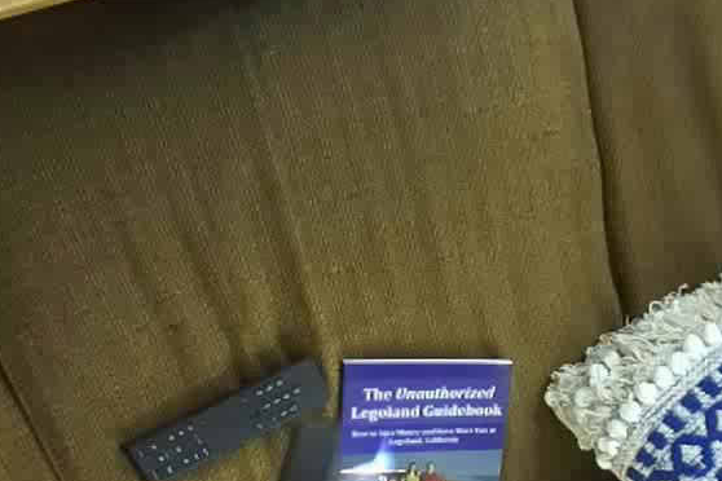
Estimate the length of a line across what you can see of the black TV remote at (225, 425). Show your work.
Physical span ≈ 17.6 cm
Opposite edges: (136, 468), (323, 380)
Apparent span = √((323 - 136)² + (468 - 380)²) = 207 px
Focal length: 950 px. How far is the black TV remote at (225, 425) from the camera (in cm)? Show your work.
Distance from the camera = focal length × physical span / apparent span = 950 × 17.6 / 207 = 80.8 cm
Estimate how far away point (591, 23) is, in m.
0.81
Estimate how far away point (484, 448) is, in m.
0.88
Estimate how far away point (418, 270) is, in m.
0.82
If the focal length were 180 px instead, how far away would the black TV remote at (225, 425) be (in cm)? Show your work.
Distance from the camera = focal length × physical span / apparent span = 180 × 17.6 / 207 = 15.3 cm
